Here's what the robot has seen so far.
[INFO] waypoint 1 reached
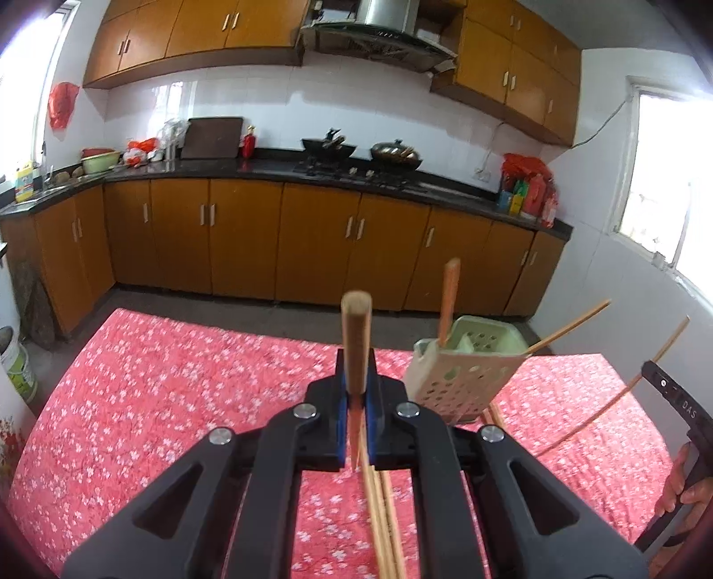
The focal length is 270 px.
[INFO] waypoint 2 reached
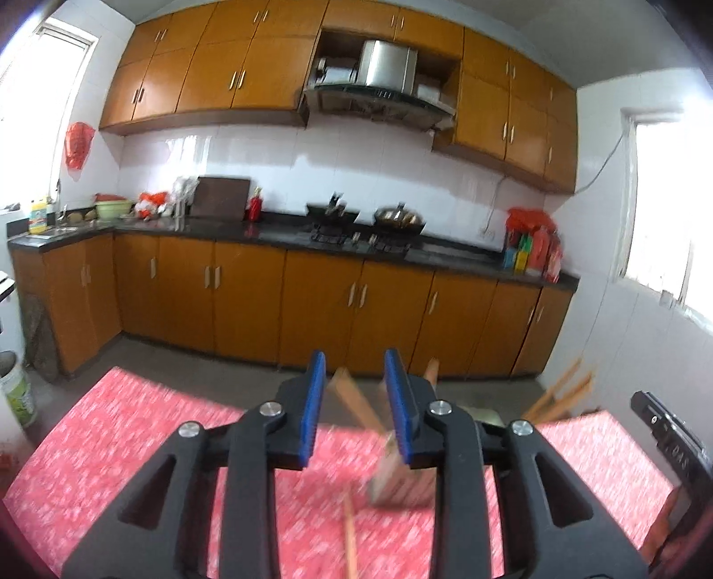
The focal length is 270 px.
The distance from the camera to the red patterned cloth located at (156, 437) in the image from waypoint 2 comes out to 28.2 centimeters.
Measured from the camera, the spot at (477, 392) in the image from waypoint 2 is 154.8 centimeters away.
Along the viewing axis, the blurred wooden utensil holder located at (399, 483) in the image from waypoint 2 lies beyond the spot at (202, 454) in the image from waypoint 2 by 18.8 centimeters.
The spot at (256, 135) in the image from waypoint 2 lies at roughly 155.9 centimeters from the camera.
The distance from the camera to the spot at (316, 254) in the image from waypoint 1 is 138.7 centimeters.
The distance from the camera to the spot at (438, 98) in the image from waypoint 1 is 148.7 centimeters.
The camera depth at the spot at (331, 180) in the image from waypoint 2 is 170.3 centimeters.
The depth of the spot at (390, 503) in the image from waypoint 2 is 26.4 centimeters.
